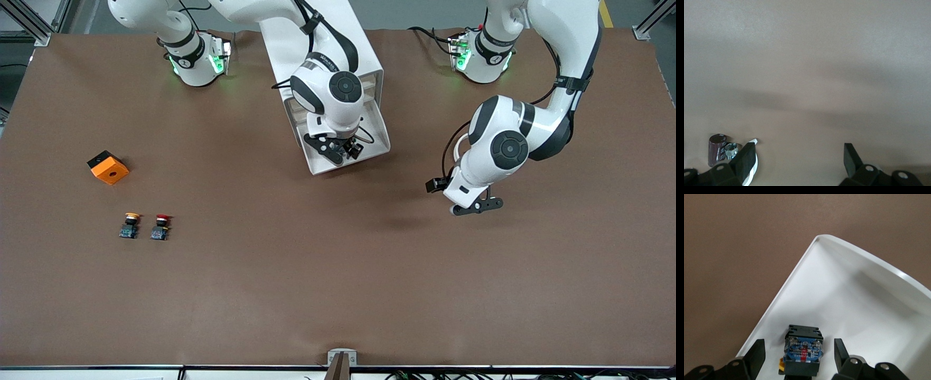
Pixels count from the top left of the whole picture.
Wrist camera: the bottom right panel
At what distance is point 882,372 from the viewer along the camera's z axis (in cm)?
9.6

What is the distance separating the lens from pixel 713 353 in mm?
243

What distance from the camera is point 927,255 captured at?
253 mm

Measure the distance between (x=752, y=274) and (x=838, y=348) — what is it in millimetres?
163

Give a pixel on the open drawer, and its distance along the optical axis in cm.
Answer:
(849,308), 17.6 cm

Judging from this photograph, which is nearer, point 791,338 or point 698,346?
point 791,338

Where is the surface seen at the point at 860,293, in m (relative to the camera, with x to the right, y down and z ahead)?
(0.060, 0.007, 0.174)

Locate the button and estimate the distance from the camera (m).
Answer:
[802,348], 0.144 m

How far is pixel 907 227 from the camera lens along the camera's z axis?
0.798ft

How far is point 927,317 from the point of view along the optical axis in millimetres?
175

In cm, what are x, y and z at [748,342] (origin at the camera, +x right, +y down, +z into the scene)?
(-6.4, 6.0, 16.7)

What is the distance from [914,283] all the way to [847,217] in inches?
6.25

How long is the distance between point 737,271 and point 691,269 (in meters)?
0.065

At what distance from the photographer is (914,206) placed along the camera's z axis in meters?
0.240

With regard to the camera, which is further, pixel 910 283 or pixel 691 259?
pixel 691 259

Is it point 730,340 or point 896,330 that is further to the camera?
point 730,340

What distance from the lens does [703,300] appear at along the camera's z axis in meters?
0.231

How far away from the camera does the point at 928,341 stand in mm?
181
